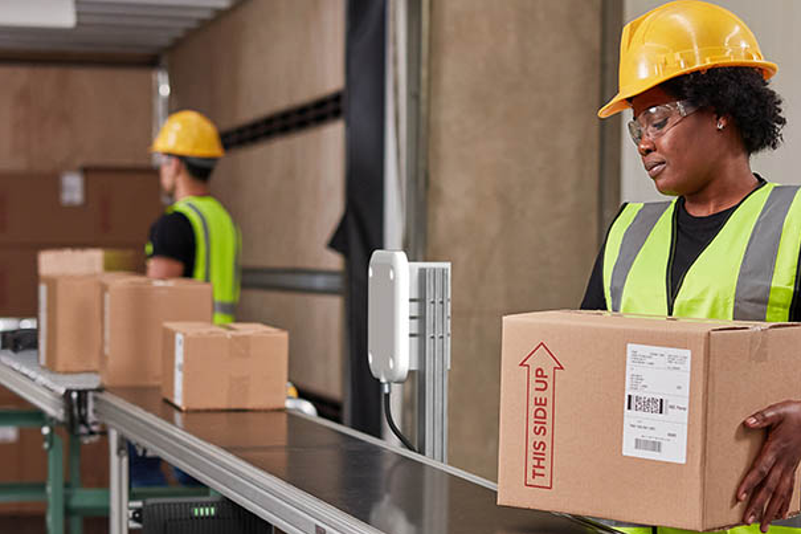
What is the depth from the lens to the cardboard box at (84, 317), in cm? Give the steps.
Edge pixels: (39, 281), (149, 281)
Real span across the view ≈ 33.1 cm
Span in the image = 149 - 39 = 110 px
Focal length ≈ 1640 px
Depth = focal length · real span / span in the image = 1640 · 33.1 / 110 = 493.5 cm
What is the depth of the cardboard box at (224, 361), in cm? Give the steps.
Edge pixels: (160, 366), (288, 366)
Real span across the view ≈ 31.6 cm
Span in the image = 288 - 160 = 128 px
Depth = focal length · real span / span in the image = 1640 · 31.6 / 128 = 404.9 cm
